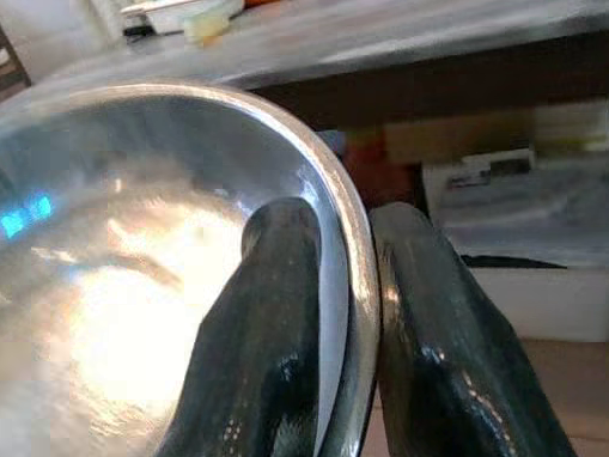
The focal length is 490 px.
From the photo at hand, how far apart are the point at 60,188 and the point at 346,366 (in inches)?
5.29

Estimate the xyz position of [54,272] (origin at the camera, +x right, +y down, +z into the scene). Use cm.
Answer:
(-8.3, 1.4, 16.2)

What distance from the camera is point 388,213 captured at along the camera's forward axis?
0.091 metres

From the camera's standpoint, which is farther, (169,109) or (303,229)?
(169,109)

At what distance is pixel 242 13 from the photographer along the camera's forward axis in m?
0.868

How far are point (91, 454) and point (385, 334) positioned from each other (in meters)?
0.087

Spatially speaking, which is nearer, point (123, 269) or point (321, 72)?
point (123, 269)

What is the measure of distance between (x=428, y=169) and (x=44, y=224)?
97.0cm

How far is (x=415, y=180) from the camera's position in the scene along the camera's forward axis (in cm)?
113.0

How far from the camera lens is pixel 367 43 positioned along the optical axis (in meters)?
0.483

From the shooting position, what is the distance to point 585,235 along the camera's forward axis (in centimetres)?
83.1

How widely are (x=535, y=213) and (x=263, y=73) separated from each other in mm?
605

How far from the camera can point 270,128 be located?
12.1cm

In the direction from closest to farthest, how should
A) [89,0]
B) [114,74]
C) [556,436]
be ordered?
[556,436]
[114,74]
[89,0]

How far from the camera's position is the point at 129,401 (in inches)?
4.99

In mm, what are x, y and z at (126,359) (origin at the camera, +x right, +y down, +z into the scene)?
(-49, 36, 135)

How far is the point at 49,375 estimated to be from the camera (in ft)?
0.461

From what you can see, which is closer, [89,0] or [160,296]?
[160,296]

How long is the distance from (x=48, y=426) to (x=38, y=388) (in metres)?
0.014

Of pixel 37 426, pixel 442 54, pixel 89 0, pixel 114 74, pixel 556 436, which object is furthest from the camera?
pixel 89 0

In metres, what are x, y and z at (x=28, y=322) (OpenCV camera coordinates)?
(-0.088, 0.030, 0.155)

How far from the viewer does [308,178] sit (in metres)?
0.115

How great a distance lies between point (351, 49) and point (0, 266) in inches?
15.70
